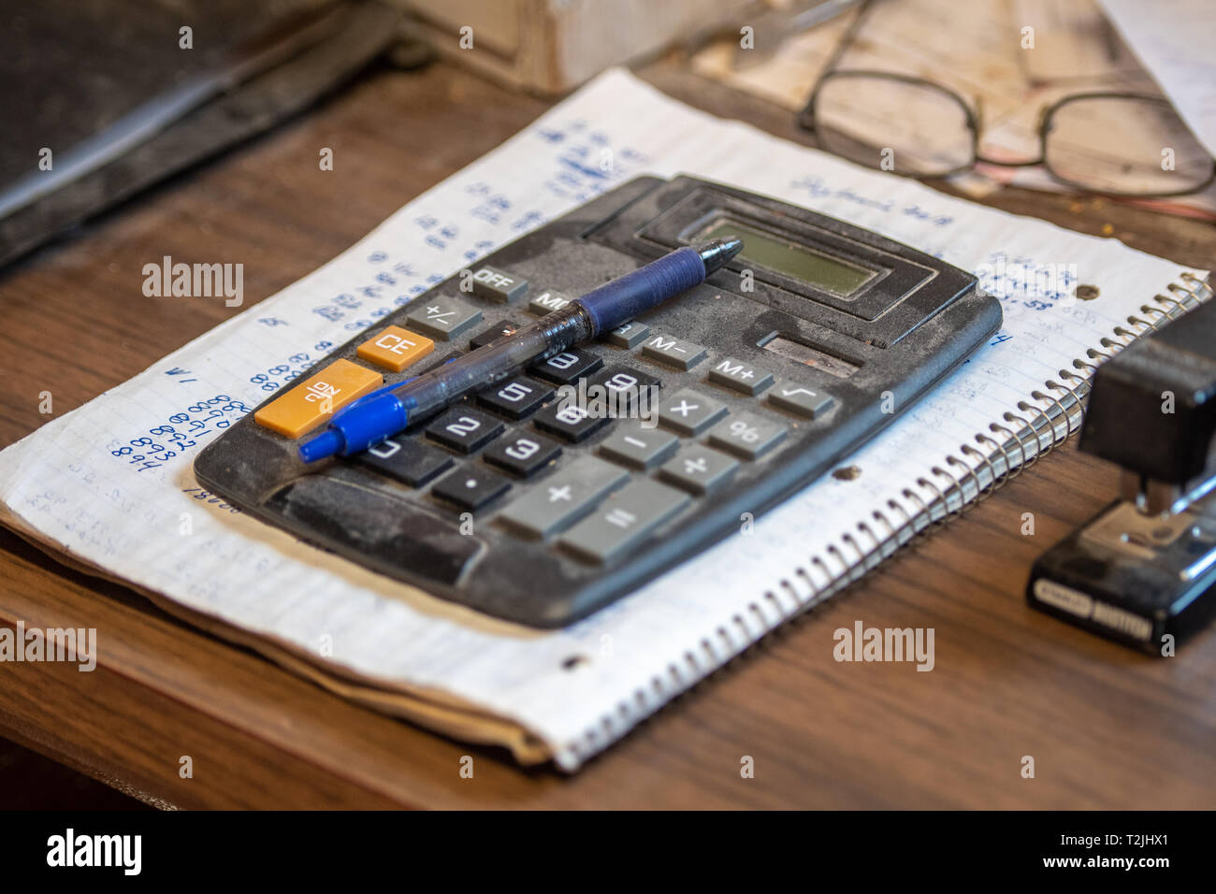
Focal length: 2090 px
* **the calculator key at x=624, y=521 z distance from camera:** 50.7 centimeters
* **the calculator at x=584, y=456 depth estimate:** 52.9 centimeters
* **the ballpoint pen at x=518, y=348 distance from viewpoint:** 56.1 centimeters
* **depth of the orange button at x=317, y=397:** 55.8 centimeters
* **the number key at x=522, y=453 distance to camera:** 53.0 centimeters
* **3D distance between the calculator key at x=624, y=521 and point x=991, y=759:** 10.4 centimeters
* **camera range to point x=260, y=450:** 54.9 centimeters
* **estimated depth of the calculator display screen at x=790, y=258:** 60.8 centimeters
